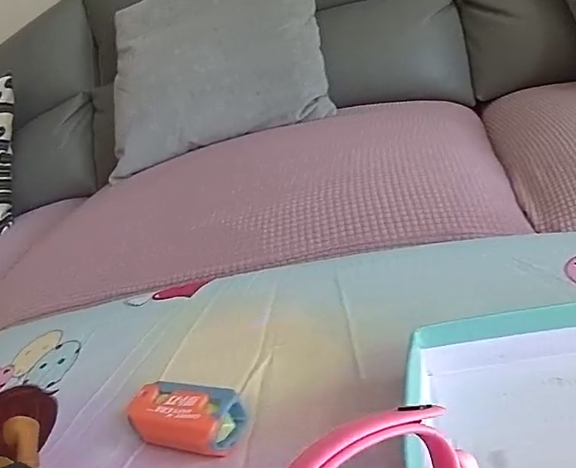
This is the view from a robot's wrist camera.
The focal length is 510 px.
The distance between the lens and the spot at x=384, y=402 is 24.0 cm.
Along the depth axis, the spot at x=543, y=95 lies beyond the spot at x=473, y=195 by 27.4 cm.
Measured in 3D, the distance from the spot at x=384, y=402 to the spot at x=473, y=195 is 28.3 cm.
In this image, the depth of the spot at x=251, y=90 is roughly 81.2 cm.
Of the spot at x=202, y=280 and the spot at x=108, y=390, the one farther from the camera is the spot at x=202, y=280.
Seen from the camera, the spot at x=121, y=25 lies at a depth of 95.2 cm.
